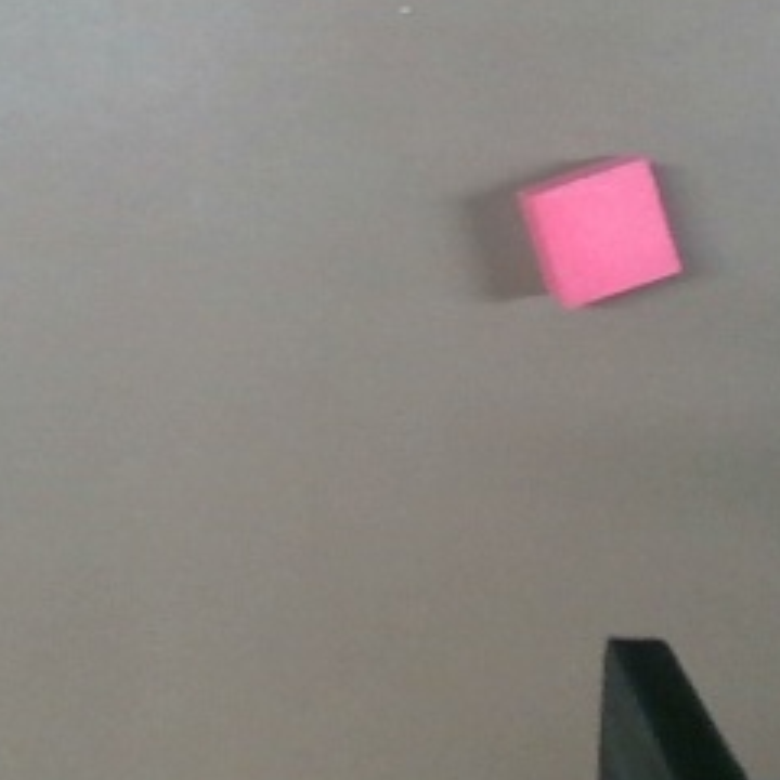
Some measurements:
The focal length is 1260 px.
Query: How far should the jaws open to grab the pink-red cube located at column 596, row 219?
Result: 6.3 cm.
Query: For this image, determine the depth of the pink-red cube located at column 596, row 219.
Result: 62.0 cm.
